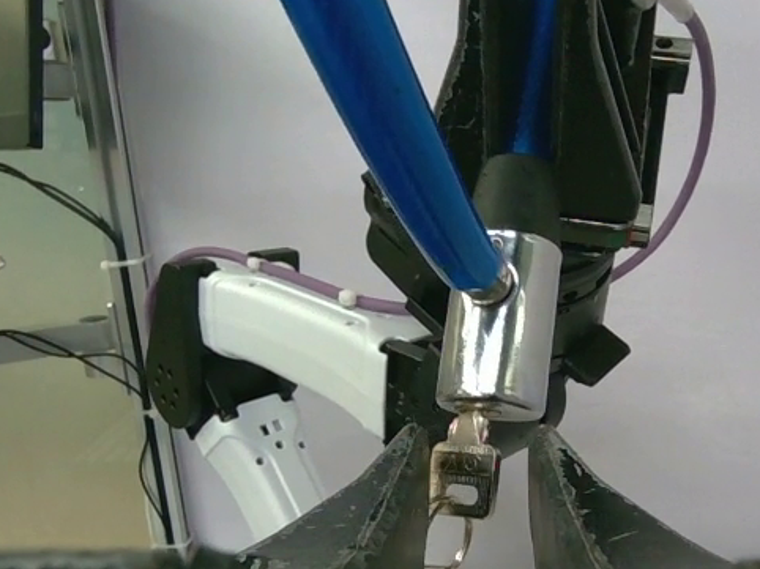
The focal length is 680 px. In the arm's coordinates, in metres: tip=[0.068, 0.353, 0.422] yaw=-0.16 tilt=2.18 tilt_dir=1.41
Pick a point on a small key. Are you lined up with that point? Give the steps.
Small key: pixel (467, 459)
Spot straight below the gripper: (476, 440)
Gap right in the image ~ -0.002 m
Gap up in the image ~ -0.009 m
Image right, in the arm's axes = (cos(yaw), sin(yaw)) = (cos(-0.16), sin(-0.16)) = (0.987, -0.159)
Image up, in the arm's axes = (-sin(yaw), cos(yaw)) = (0.159, 0.987)
Move = gap right * image right + gap up * image up = -0.002 * (0.987, -0.159) + (-0.009) * (0.159, 0.987) = (-0.003, -0.009) m
Goal = tip + move = (0.068, 0.353) + (-0.003, -0.009) = (0.065, 0.344) m
Distance to move = sqrt((-0.003)**2 + (-0.009)**2) = 0.009 m
Lined up (within 0.02 m)? 0.009 < 0.02, so yes
